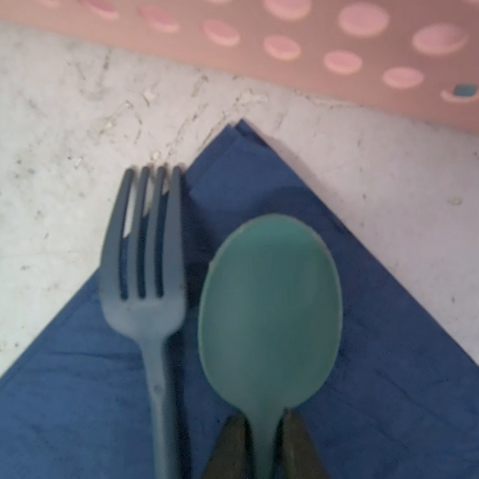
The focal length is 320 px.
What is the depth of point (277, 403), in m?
0.09
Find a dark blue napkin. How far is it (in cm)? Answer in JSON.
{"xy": [440, 463], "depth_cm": 9.7}
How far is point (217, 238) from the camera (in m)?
0.10
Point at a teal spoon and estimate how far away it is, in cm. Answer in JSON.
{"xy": [271, 300], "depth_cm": 8.5}
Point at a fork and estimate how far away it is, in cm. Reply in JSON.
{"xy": [145, 315], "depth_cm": 8.6}
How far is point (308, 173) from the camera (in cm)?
9.9
